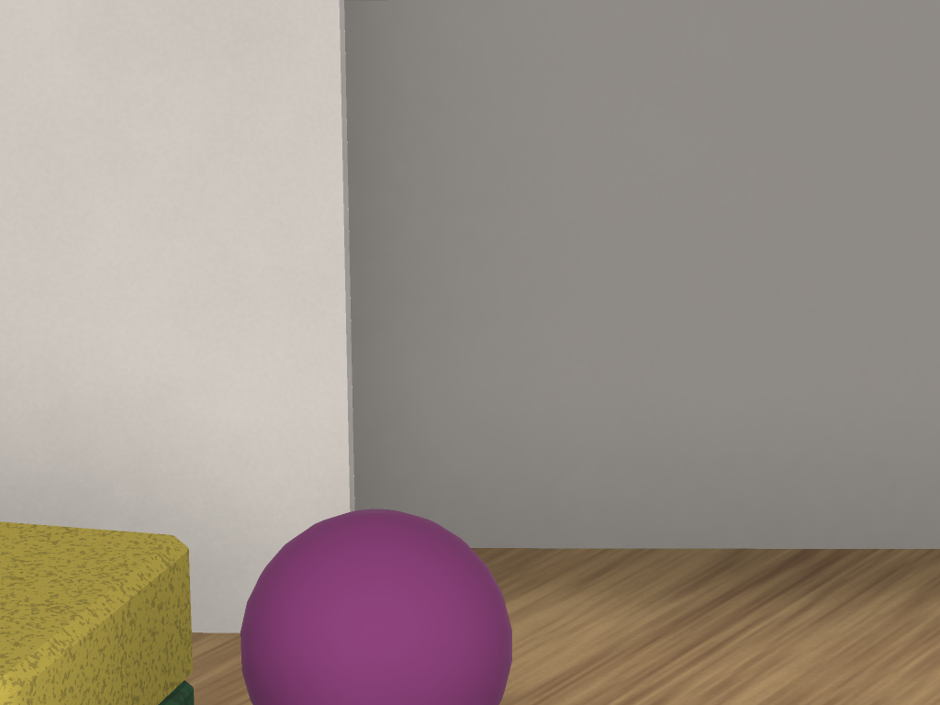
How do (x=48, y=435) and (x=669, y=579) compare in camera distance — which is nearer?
(x=48, y=435)

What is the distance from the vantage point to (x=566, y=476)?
0.514 metres

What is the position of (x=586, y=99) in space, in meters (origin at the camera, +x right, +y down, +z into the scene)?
(0.019, -0.042, 0.498)

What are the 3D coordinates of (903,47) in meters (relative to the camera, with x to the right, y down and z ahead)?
(0.071, -0.050, 0.494)

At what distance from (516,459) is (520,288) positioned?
0.030m

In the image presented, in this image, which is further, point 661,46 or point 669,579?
point 669,579

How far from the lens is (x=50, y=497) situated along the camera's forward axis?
1.646ft

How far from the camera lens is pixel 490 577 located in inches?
17.16

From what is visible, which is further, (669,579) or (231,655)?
(669,579)

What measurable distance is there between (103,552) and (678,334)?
0.364 ft

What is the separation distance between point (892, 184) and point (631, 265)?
46 millimetres

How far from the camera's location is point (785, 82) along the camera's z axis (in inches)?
19.55

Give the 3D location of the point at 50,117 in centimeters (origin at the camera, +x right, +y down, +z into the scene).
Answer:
(-6.8, -3.8, 48.6)

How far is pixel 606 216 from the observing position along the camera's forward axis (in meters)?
0.503

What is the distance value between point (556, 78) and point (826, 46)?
4.5 cm

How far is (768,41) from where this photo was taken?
0.495 metres

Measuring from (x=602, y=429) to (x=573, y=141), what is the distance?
5.0cm

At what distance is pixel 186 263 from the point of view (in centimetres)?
49.1

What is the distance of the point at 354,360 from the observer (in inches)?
20.11

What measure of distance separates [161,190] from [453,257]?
52mm

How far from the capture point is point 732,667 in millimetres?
487
